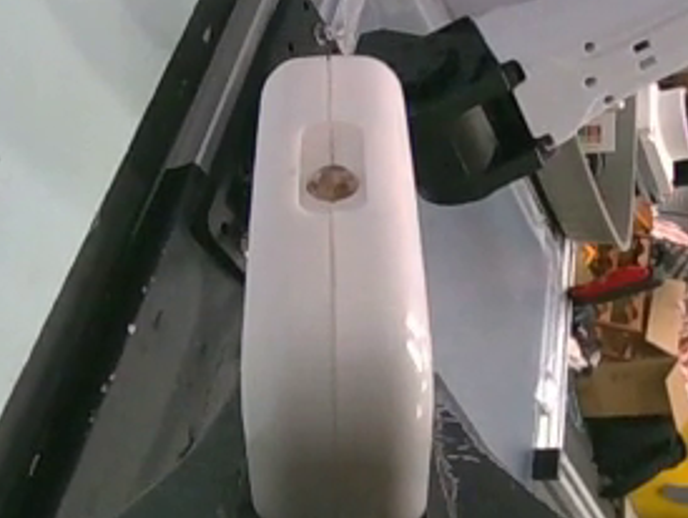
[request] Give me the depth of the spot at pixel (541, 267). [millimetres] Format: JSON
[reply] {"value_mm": 887}
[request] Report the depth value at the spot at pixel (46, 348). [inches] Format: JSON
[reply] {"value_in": 16.1}
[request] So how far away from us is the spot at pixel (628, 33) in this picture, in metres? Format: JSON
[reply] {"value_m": 0.455}
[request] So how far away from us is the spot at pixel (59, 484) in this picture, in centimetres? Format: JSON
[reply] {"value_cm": 8.6}
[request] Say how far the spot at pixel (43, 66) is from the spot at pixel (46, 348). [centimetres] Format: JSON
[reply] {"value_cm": 11.8}
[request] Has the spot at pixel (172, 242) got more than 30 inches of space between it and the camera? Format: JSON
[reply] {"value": false}
